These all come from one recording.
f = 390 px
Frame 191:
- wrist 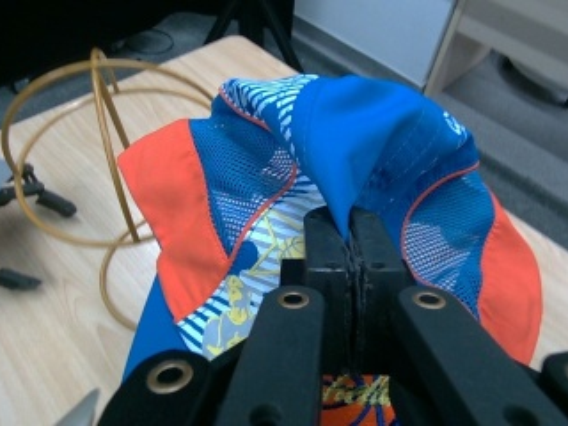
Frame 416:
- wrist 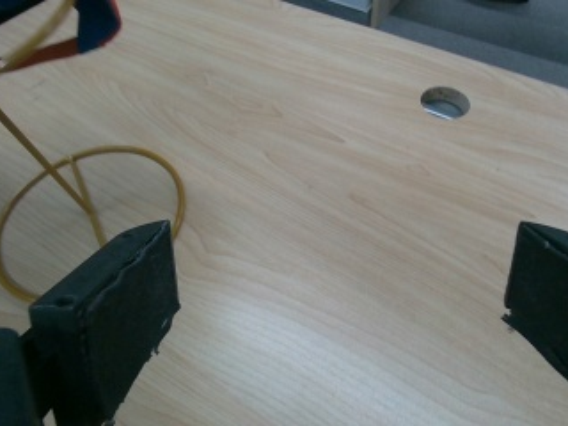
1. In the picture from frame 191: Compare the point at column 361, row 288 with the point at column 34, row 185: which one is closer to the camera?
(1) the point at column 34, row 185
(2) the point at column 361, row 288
(2) the point at column 361, row 288
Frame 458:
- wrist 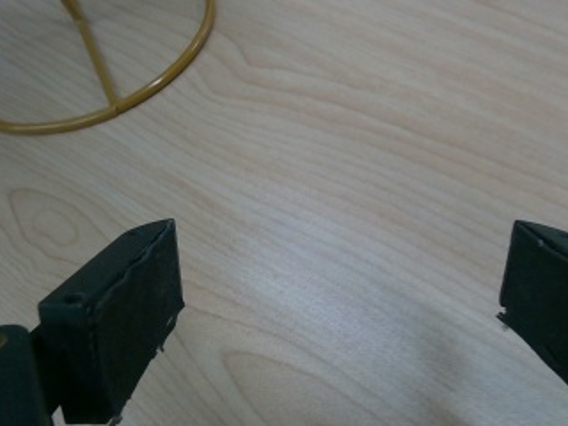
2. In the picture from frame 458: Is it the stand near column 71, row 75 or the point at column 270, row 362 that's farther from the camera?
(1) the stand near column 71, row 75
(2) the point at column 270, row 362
(1) the stand near column 71, row 75
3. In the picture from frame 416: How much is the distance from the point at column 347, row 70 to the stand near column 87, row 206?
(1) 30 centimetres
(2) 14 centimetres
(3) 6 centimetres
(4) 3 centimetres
(1) 30 centimetres
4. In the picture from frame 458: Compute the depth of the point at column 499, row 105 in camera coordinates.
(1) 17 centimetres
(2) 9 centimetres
(1) 17 centimetres
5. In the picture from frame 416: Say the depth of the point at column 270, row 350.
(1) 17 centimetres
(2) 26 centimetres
(2) 26 centimetres
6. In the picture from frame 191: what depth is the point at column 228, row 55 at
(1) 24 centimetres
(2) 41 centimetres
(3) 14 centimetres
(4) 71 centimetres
(4) 71 centimetres
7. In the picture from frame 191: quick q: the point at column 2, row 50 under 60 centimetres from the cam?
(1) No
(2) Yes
(1) No
